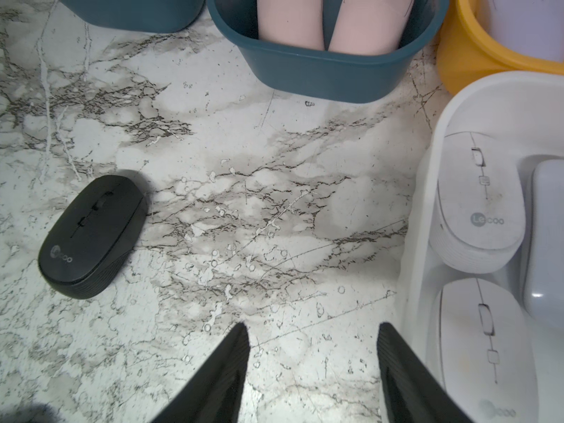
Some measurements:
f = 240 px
Q: Is the left half of the image free of the dark teal plastic bin located at <164, 16>?
A. no
B. yes
A: A. no
Q: From the middle of the image, which direction, left or right, should a sideways sweep go so that it meets the black mouse on its way to the border?
A. left
B. right
A: A. left
Q: Does the black mouse come before or after the image centre in a left-to-right scan?
A. after
B. before
A: B. before
